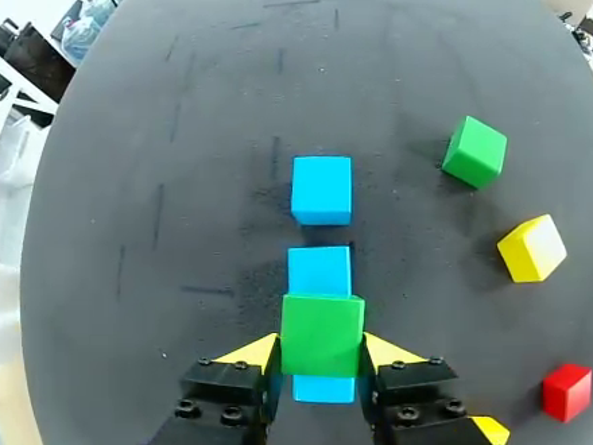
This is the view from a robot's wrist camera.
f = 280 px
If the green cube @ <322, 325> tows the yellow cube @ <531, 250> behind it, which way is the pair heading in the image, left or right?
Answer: left
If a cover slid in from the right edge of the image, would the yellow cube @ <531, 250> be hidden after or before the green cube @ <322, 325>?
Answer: before
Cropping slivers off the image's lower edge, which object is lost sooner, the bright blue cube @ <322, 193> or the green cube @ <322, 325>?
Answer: the green cube
